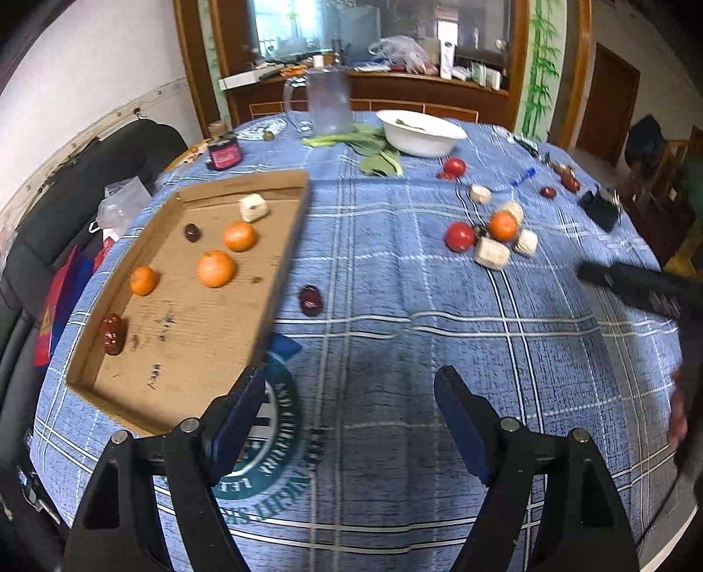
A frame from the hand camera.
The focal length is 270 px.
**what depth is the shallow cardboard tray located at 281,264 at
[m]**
Close to 0.213 meters.

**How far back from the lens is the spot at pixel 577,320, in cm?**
I'd estimate 19.5 centimeters.

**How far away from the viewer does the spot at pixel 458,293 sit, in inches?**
Approximately 8.8 inches.

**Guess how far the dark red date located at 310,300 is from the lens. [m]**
Roughly 0.211 meters.

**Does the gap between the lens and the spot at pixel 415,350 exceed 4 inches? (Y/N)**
Y

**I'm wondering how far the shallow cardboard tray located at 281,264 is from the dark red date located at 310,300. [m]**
~0.038 meters

